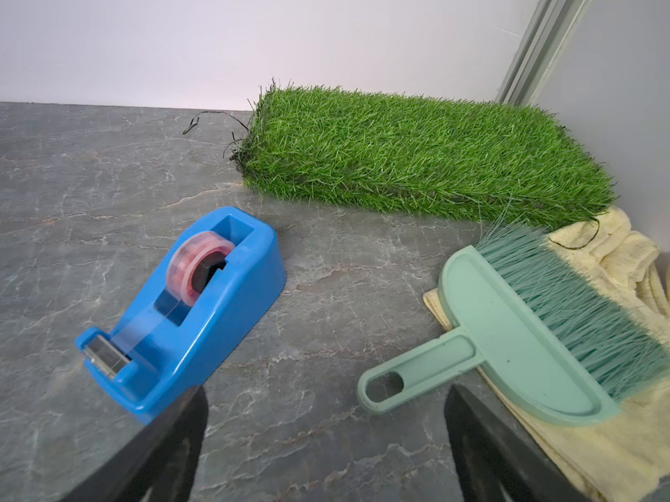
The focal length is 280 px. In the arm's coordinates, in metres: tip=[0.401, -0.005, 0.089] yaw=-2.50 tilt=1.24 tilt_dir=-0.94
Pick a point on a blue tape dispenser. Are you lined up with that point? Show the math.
Blue tape dispenser: at (217, 281)
Spot straight below the gripper: (320, 453)
Error right in the image ≈ -0.061 m
Error up in the image ≈ 0.067 m
Image right, in the arm's axes = (cos(yaw), sin(yaw)) = (cos(-2.50), sin(-2.50)) = (-0.801, -0.598)
Image up, in the arm's axes = (-sin(yaw), cos(yaw)) = (0.598, -0.801)
Move = error right × image right + error up × image up = -0.061 × (-0.801, -0.598) + 0.067 × (0.598, -0.801) = (0.089, -0.017) m
Target = tip + move = (0.401, -0.005) + (0.089, -0.017) = (0.490, -0.022) m
Distance to move = √(0.089² + (-0.017)²) = 0.091 m
Lined up (within 0.02 m)? 0.091 ≥ 0.02, so no
